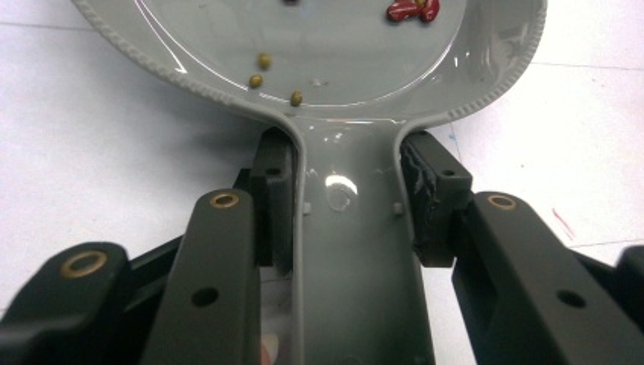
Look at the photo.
**Of the two, the handle at [350, 251] and the point at [465, 347], which is closest to the camera?
[a] the point at [465, 347]
[b] the handle at [350, 251]**
b

**How much distance separates the camera from the point at [409, 268]?
[a] 3.7 cm
[b] 7.9 cm
[c] 16.8 cm**
b

**How far is the point at [173, 309] from me, looking through this camera?
[a] 1.7 cm
[b] 2.8 cm
[c] 4.6 cm
[d] 7.7 cm**
c

**Tell me how far into the scene the point at [386, 317] sits, measured from the camera.
[a] 7.4 cm
[b] 10.8 cm
[c] 16.0 cm
[d] 5.0 cm**
a

**In this picture, how far from the camera is the point at [272, 84]?
[a] 23.7 cm
[b] 5.6 cm
[c] 11.5 cm**
c

**Distance of the point at [301, 244] from the lens?
[a] 8.0 cm
[b] 3.2 cm
[c] 5.0 cm
[d] 2.0 cm**
a

**camera to the point at [202, 175] distance pls
[a] 10.9 cm
[b] 22.3 cm
[c] 45.4 cm
[d] 92.4 cm**
a

